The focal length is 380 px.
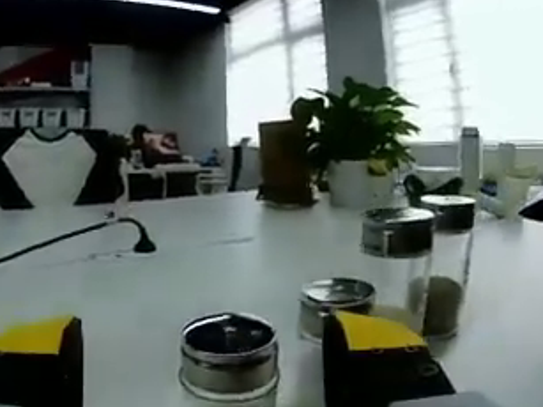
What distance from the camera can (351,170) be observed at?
100.5 cm

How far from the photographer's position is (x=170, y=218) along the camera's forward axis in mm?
910

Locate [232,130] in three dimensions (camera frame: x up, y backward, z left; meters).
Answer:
(0.913, -4.585, 0.479)

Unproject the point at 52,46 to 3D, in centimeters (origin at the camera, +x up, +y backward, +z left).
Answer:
(217.4, -426.8, 305.0)

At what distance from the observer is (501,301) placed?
13.90 inches

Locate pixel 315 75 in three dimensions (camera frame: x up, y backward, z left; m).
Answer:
(1.204, -3.415, -0.448)

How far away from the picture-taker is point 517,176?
968mm

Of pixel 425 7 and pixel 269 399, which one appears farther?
pixel 425 7

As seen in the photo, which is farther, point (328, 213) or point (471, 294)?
point (328, 213)

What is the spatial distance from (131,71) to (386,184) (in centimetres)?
504.9

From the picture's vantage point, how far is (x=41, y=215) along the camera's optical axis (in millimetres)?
868

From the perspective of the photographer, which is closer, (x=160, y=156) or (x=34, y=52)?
(x=160, y=156)

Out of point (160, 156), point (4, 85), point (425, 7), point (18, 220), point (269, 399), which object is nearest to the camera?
point (269, 399)

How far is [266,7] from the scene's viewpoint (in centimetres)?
383.2

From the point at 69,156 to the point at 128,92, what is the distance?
14.526 ft

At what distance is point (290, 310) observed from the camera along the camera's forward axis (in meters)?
0.389

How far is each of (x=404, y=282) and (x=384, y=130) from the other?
82.6 centimetres

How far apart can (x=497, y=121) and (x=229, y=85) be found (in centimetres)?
331.4

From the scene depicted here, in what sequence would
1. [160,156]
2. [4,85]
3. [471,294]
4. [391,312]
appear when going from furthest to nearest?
[4,85] > [160,156] > [471,294] > [391,312]

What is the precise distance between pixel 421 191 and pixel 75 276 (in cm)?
85.1

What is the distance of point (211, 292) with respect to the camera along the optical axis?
43.6 centimetres

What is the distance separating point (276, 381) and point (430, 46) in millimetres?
2816

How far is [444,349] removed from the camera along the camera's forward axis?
0.922 feet
